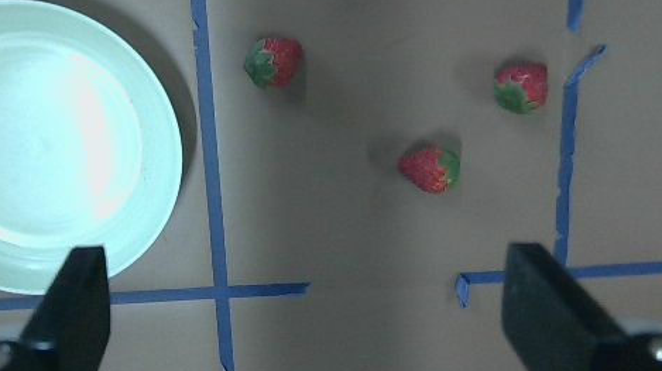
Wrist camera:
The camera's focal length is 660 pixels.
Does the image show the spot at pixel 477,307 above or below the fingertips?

below

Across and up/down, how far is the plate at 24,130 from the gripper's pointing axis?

left: 17.2 cm and down: 3.7 cm

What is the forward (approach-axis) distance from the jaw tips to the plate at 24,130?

27.3 cm

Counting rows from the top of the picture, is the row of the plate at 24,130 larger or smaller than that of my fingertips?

smaller

